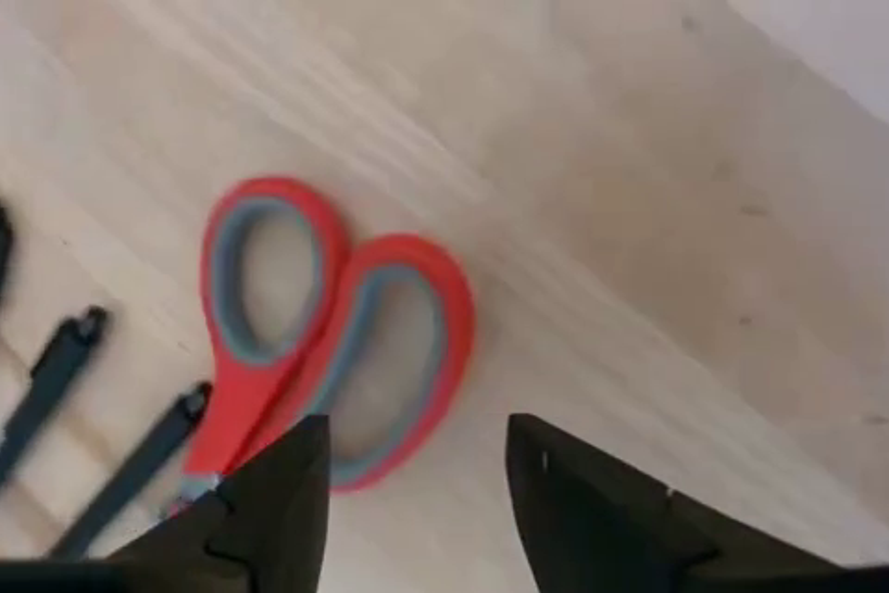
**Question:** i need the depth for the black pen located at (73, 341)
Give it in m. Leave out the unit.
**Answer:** 0.175

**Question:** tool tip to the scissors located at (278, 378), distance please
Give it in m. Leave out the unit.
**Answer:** 0.051

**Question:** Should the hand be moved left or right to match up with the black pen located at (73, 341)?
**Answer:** left

